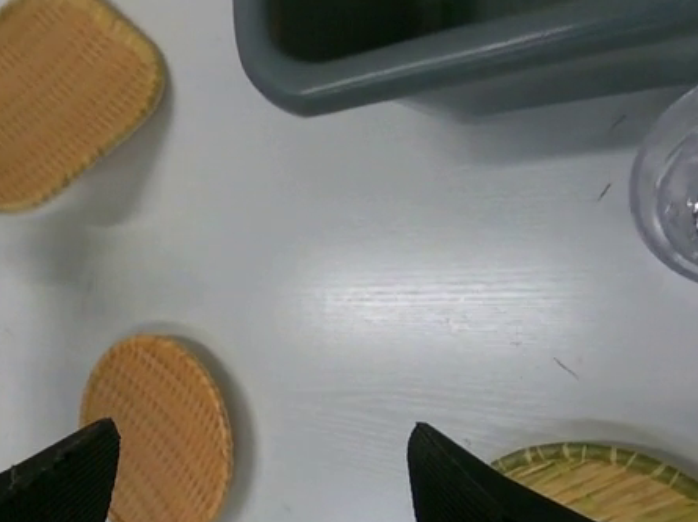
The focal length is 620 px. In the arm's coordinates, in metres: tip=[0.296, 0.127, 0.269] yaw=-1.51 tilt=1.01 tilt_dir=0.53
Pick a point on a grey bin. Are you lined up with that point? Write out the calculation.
Grey bin: pixel (325, 44)
Going straight down, the gripper lands at: (537, 382)
Error right in the picture ~ -0.073 m
Error up in the picture ~ 0.170 m
Picture right, in the arm's axes = (cos(yaw), sin(yaw)) = (cos(-1.51), sin(-1.51)) = (0.061, -0.998)
Picture up, in the arm's axes = (-sin(yaw), cos(yaw)) = (0.998, 0.061)
Move = error right * picture right + error up * picture up = -0.073 * (0.061, -0.998) + 0.170 * (0.998, 0.061) = (0.165, 0.083) m
New position = tip + move = (0.296, 0.127) + (0.165, 0.083) = (0.461, 0.210) m
Distance to move = sqrt(0.165**2 + 0.083**2) = 0.185 m
Lined up (within 0.02 m)? 0.185 >= 0.02, so no
